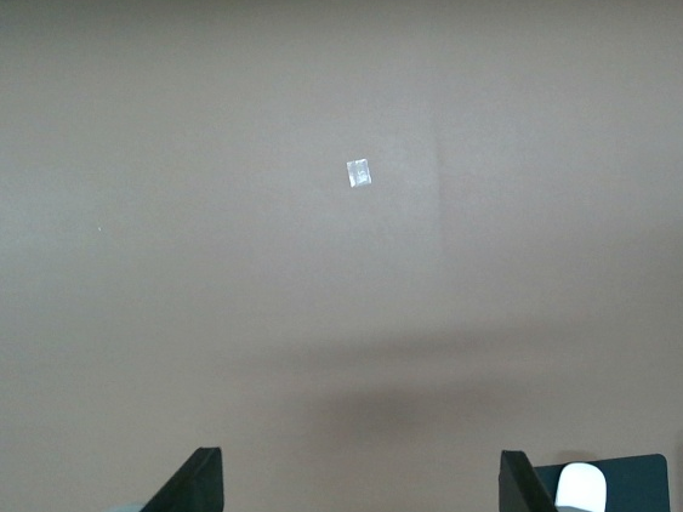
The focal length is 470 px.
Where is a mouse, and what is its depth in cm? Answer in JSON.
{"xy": [580, 485], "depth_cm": 55.8}
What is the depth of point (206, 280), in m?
0.569
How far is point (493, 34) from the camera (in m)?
0.530
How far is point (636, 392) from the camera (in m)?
0.563
